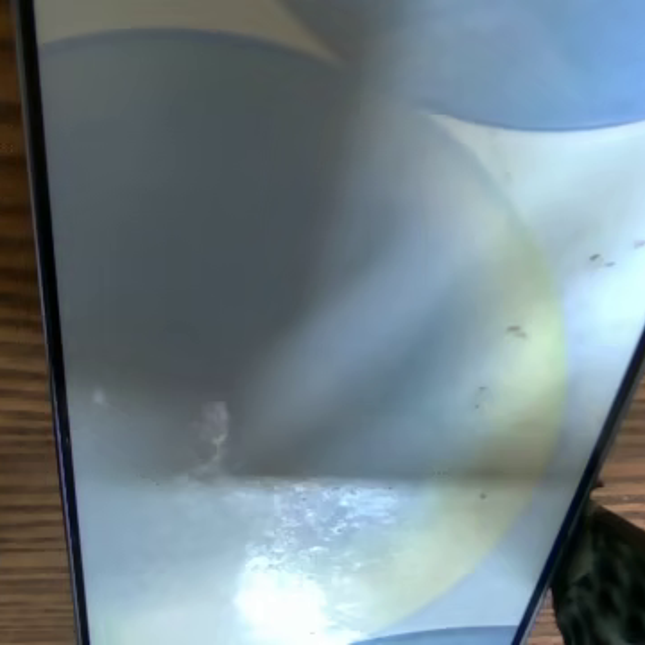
**How far is the phone seen at (375, 194) displaced sideways from the gripper fingers in cm?**
1.5 cm right

**Find the gripper-frame vertical offset from the pointing axis to the phone seen at (375, 194).
A) 5.7 cm up
B) 5.7 cm down**
A)

